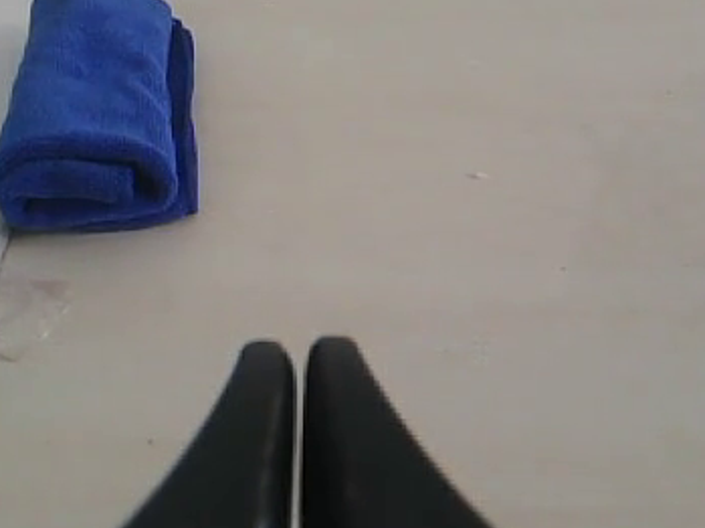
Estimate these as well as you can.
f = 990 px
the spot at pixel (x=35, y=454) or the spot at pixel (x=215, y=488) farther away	the spot at pixel (x=35, y=454)
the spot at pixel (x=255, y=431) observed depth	9.4 centimetres
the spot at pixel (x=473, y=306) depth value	37.0 centimetres
